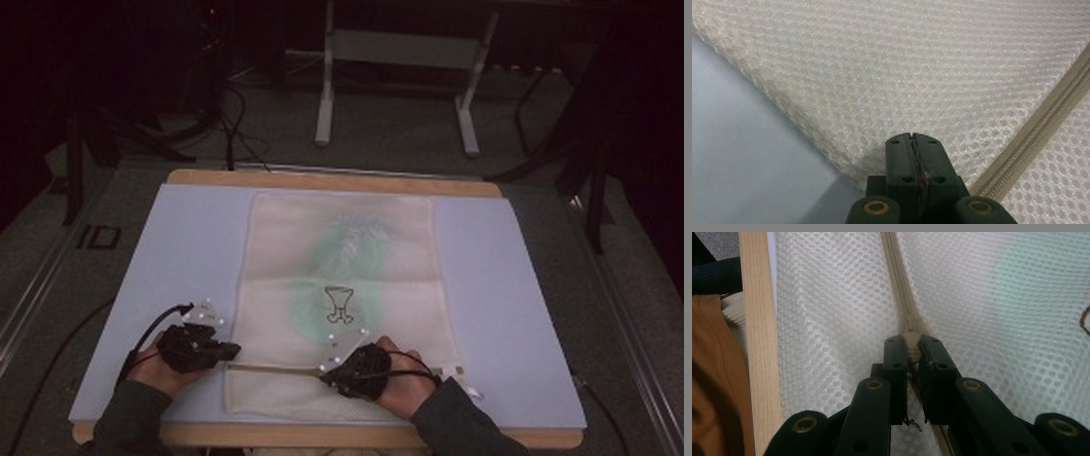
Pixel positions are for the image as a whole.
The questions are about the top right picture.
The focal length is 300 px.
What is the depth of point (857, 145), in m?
0.10
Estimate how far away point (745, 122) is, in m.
0.10
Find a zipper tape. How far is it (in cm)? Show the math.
Position in the image: (1058, 94)
Edge pixels: (1054, 88), (1076, 104)
Apparent size = √((1076 − 1054)² + (104 − 88)²) = 27 px
Physical size ≈ 1.2 cm
Distance = focal length × physical size ÷ apparent size = 300 × 1.2 ÷ 27 = 13.3 cm
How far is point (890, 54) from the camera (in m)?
0.12
